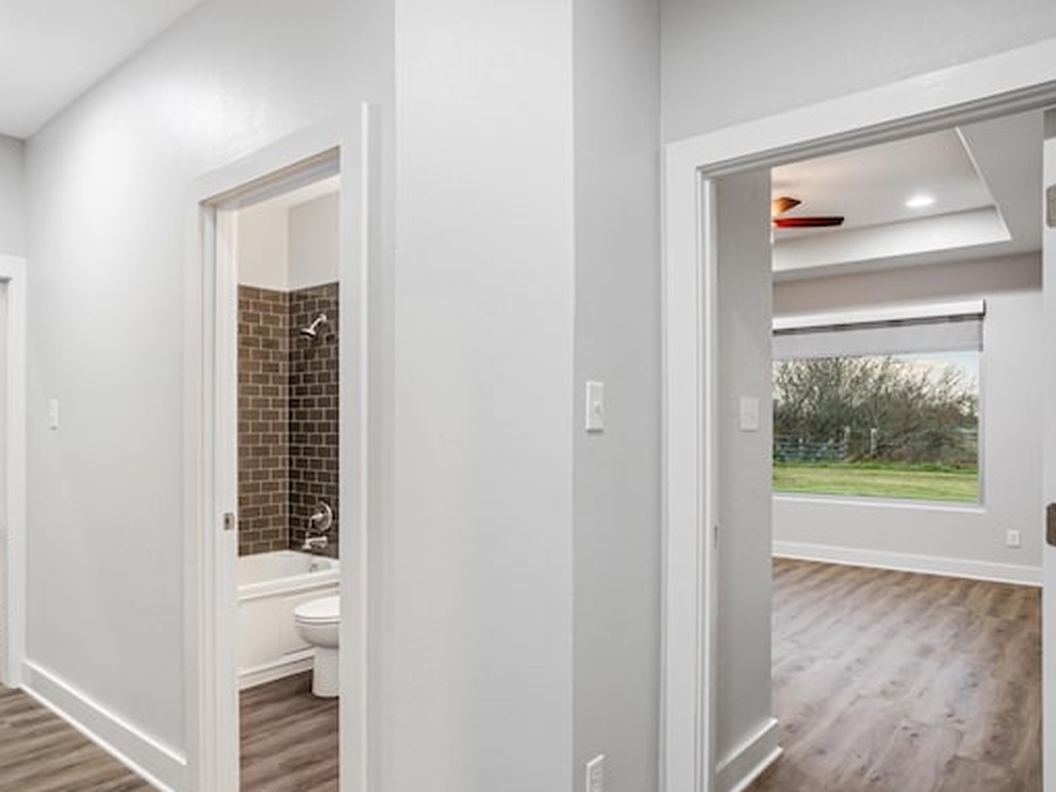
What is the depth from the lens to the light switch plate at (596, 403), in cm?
189.4
